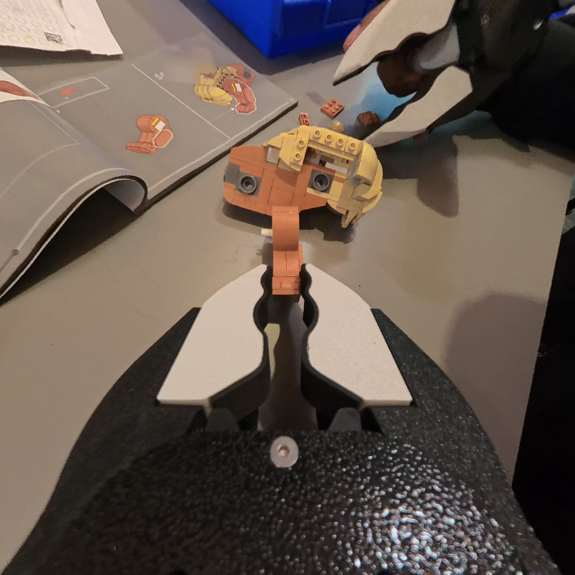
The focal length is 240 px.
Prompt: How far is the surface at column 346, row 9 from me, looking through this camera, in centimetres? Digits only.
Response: 26.3

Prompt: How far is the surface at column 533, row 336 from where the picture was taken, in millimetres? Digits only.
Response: 199

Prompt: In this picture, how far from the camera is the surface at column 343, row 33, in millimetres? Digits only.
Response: 299

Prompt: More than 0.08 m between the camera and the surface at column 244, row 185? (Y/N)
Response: Y

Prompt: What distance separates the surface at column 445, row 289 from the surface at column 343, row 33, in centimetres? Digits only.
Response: 33.7

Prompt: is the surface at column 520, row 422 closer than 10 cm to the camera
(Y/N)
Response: N

